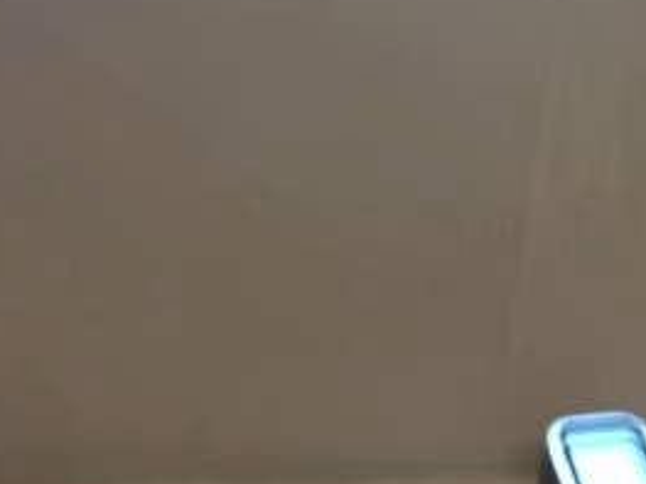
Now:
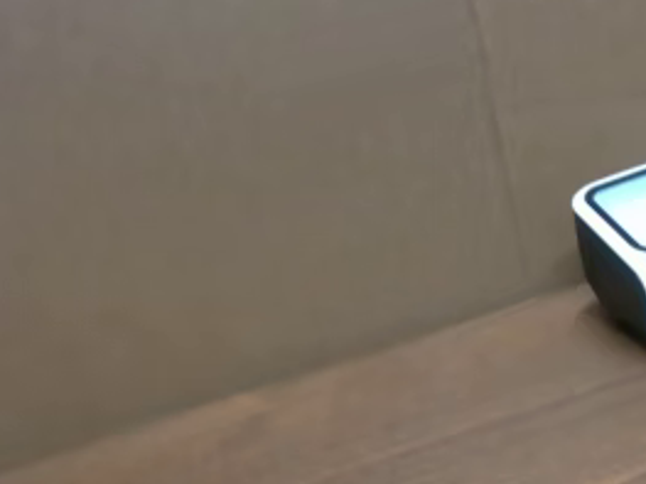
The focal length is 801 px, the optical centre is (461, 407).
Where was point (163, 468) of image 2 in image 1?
out of view
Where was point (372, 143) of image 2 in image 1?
[393, 318]
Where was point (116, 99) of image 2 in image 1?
[179, 222]
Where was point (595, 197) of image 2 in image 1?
[567, 437]
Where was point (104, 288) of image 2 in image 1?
[112, 367]
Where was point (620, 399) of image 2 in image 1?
out of view
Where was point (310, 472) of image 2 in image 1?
out of view
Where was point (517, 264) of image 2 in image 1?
[483, 443]
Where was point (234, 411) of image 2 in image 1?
out of view
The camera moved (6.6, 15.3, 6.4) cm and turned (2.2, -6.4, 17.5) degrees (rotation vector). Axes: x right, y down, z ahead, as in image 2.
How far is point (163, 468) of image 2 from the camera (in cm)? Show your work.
Same point in image 1: out of view, so can't triangulate
Depth by eye ≈ 54.8 cm
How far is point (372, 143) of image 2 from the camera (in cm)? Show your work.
Same point in image 1: (393, 318)
Lens distortion: small
Corrected for the turn = (393, 318) rotated by (-2.2, 6.4, -17.5) degrees = (463, 360)
Shift in y = 360 - 143 = 217 px
Pixels from centre = 360 - 407 = -47 px
Depth = (focal length · move down - pixels from centre · move ahead) / shift = (801 · 15.3 - (-47) · 6.4) / 217 = (12255.3 - (-300.8)) / 217 = 12556.1 / 217 = 57.9 cm
